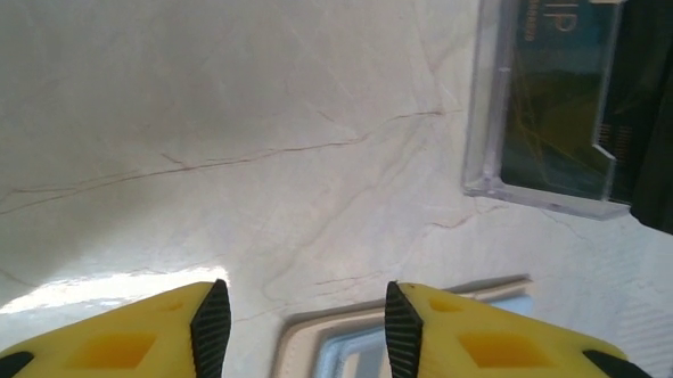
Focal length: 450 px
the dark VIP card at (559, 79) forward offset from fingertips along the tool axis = 3in
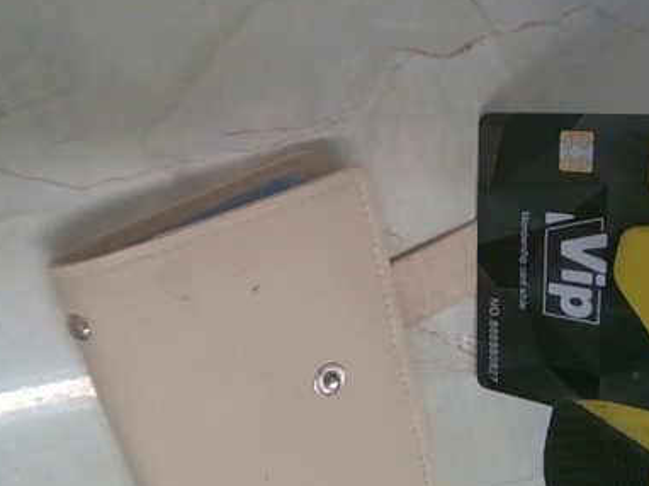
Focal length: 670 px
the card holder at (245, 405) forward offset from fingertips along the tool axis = 2in
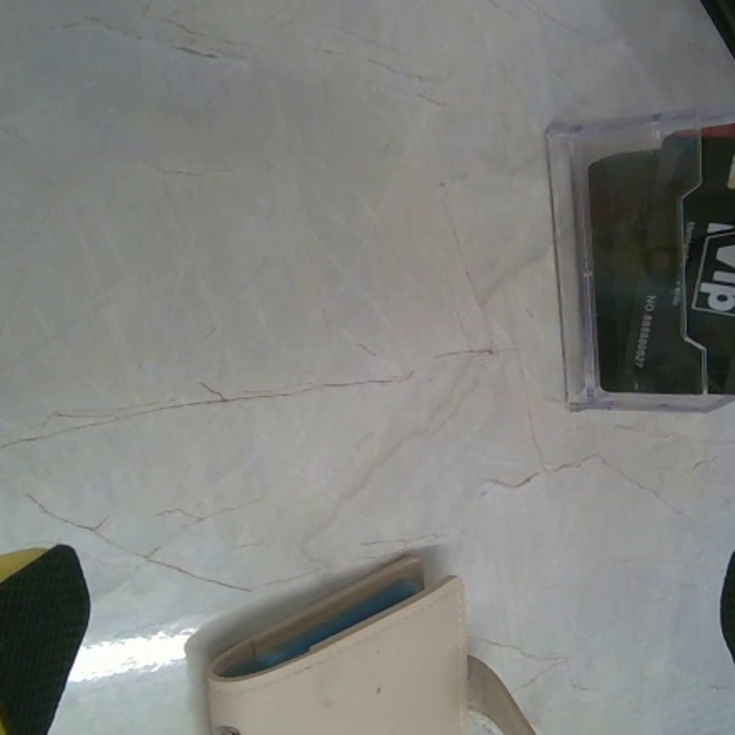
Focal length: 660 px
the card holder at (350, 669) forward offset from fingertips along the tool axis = 2in
